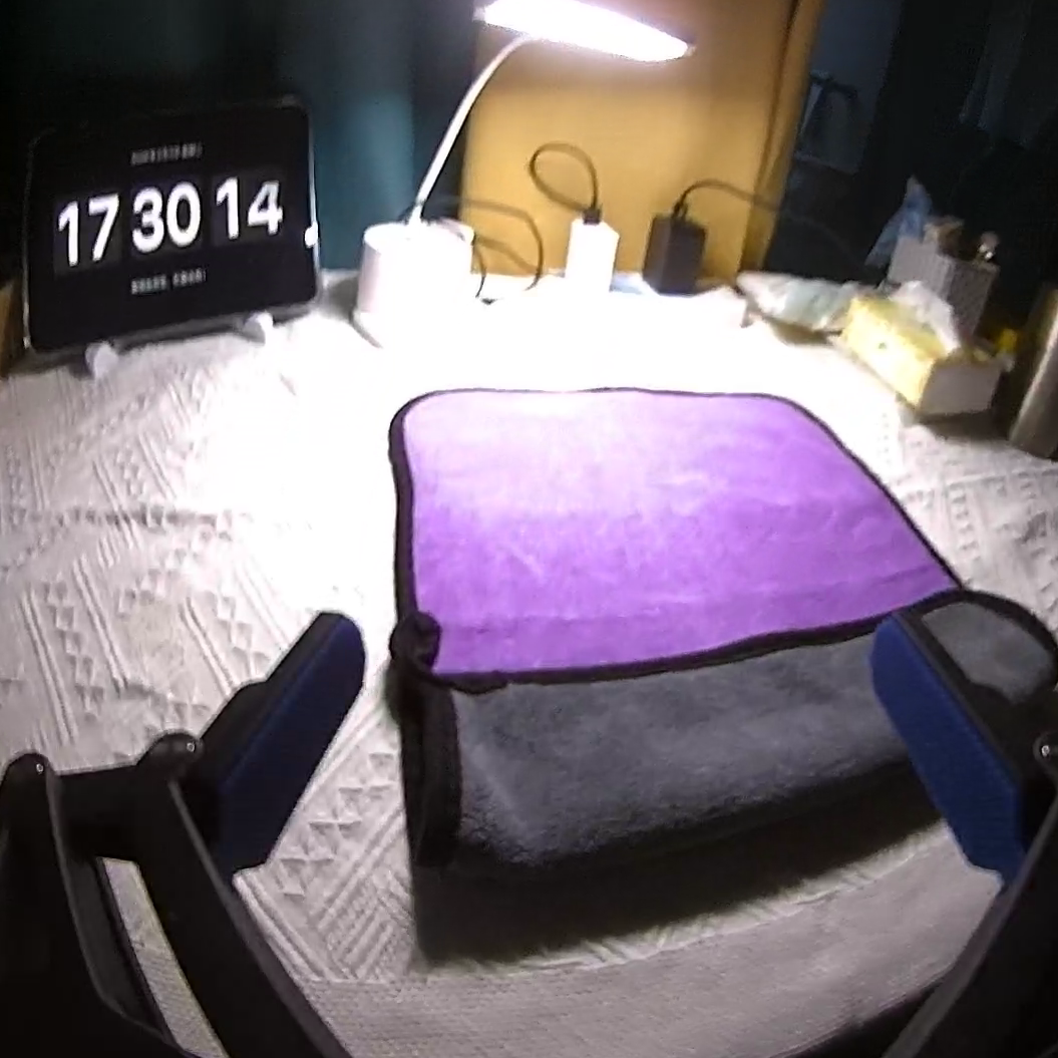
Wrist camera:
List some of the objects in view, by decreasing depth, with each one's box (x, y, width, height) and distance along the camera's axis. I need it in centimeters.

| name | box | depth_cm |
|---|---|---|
| black charger | [642, 205, 65, 89] | 53.2 |
| white charger | [563, 217, 57, 78] | 49.6 |
| yellow tissue box | [840, 296, 162, 122] | 48.6 |
| black digital clock tablet | [24, 101, 295, 252] | 35.2 |
| purple and gray towel | [390, 390, 567, 486] | 26.2 |

